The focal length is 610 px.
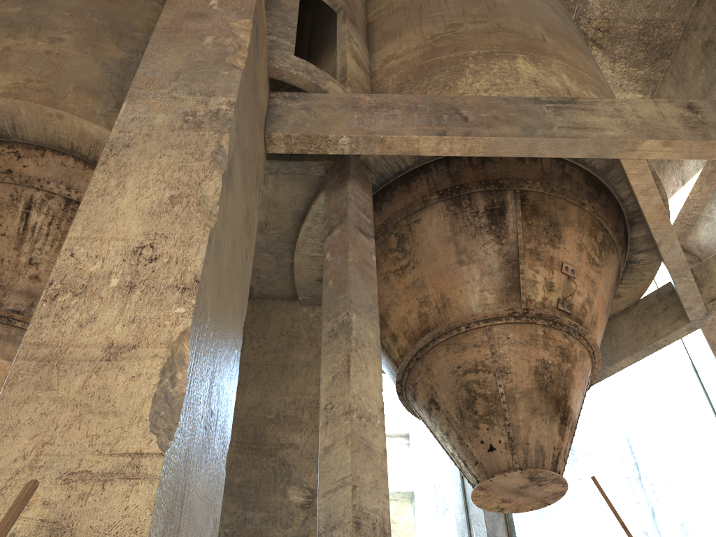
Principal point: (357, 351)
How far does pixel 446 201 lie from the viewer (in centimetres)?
570

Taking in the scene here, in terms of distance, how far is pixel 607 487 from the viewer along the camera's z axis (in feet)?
155

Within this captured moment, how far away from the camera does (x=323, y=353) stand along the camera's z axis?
4.41 m

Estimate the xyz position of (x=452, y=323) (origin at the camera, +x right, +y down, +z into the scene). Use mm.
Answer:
(840, -252, 5489)

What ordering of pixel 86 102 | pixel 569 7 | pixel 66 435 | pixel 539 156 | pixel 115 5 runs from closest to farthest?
pixel 66 435
pixel 539 156
pixel 86 102
pixel 115 5
pixel 569 7

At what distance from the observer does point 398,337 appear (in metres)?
5.93

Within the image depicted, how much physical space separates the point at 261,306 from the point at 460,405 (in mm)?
2958

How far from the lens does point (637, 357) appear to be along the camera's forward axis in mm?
7183

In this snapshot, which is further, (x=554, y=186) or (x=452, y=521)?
(x=452, y=521)

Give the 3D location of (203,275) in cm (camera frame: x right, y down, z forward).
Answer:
(-67, -33, 265)

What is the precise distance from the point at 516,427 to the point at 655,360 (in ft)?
79.5

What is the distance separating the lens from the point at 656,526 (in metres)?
45.8

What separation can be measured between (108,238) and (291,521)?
11.7 feet

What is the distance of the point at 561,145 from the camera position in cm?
498

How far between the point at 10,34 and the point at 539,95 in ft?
16.6

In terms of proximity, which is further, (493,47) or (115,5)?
(115,5)

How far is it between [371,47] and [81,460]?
6.20 m

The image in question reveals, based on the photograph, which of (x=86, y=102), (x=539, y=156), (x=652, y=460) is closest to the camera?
(x=539, y=156)

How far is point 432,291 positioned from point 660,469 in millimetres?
48903

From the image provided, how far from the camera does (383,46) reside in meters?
6.70

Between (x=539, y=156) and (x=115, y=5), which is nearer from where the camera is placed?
(x=539, y=156)

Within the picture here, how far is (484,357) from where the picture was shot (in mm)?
5332

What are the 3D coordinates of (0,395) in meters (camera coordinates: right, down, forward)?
(-1.27, 0.16, 2.18)
